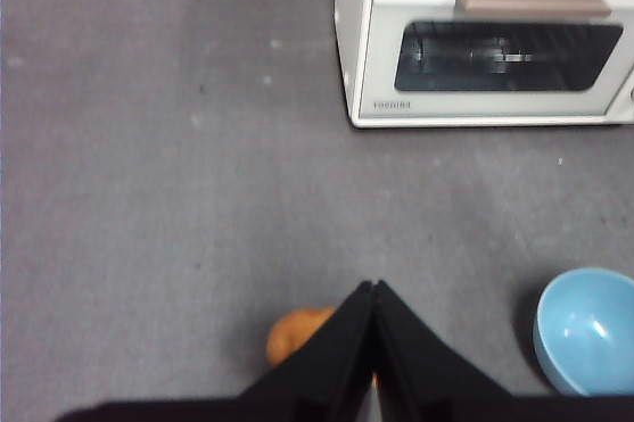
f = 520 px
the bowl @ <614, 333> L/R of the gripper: Right.
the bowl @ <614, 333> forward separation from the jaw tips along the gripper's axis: 27 cm.
